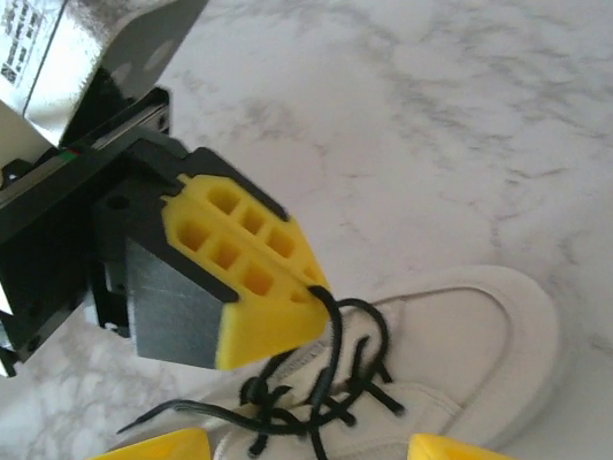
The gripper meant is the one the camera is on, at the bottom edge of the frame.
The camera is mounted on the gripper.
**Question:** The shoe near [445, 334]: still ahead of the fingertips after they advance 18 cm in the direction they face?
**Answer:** no

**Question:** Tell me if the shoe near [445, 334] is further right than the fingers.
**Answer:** yes

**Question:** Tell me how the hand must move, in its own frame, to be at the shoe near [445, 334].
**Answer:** 5.6 cm to the right, 2.6 cm down and 9.1 cm forward

